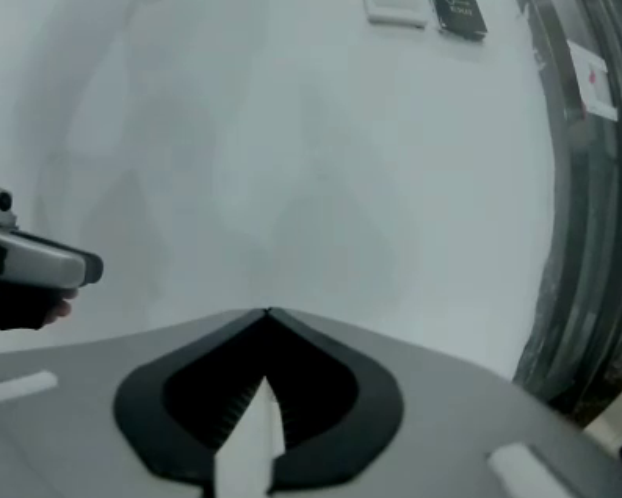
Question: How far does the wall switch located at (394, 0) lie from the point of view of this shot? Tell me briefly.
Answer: The wall switch located at (394, 0) lies at roughly 197 mm from the camera.

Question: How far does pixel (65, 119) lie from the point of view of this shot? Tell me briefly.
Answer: Pixel (65, 119) lies at roughly 207 mm from the camera.

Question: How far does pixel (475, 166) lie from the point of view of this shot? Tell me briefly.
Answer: Pixel (475, 166) lies at roughly 267 mm from the camera.

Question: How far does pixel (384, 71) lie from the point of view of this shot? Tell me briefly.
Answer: Pixel (384, 71) lies at roughly 229 mm from the camera.

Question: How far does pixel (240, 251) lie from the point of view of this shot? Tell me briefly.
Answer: Pixel (240, 251) lies at roughly 277 mm from the camera.

